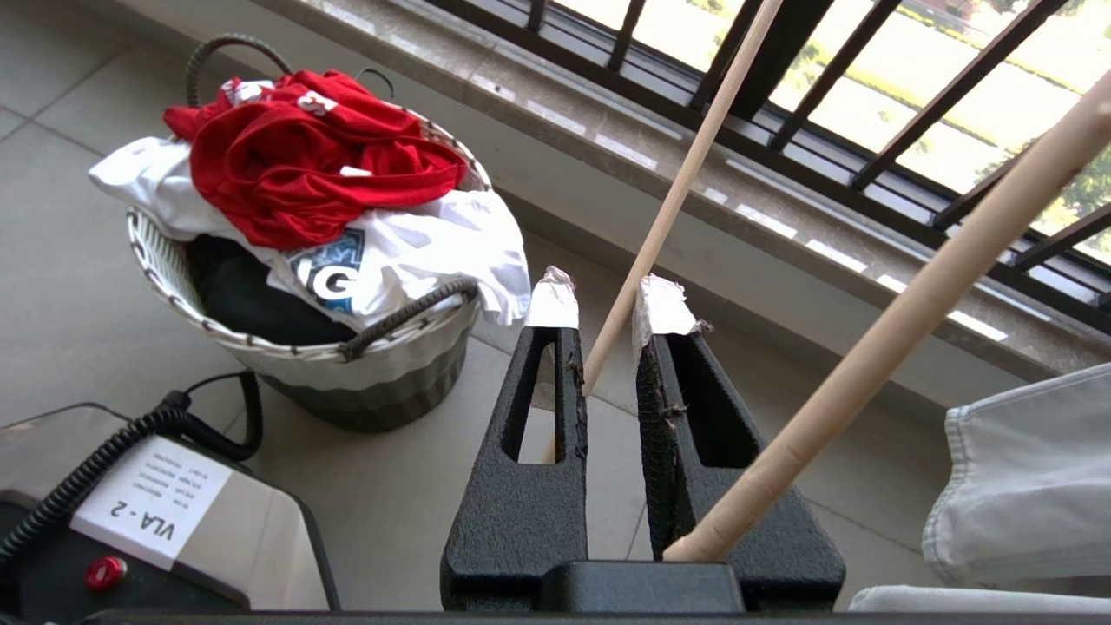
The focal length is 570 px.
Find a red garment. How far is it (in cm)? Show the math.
Location: (275, 144)
Edge pixels: (200, 193), (412, 116)
Size in pixels = √((412 − 200)² + (193 − 116)²) = 226 px
Physical size ≈ 22.5 cm
Depth = focal length × physical size / size in pixels = 570 × 22.5 / 226 = 56.7 cm
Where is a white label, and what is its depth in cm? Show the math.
Location: (144, 509)
Edge pixels: (109, 471), (195, 527)
Size in pixels = √((195 − 109)² + (527 − 471)²) = 103 px
Physical size ≈ 9.9 cm
Depth = focal length × physical size / size in pixels = 570 × 9.9 / 103 = 54.8 cm
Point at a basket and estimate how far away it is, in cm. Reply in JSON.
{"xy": [368, 383], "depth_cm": 62.3}
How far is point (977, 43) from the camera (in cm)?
62.5
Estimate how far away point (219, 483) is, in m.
0.55
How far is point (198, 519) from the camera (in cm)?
53.3
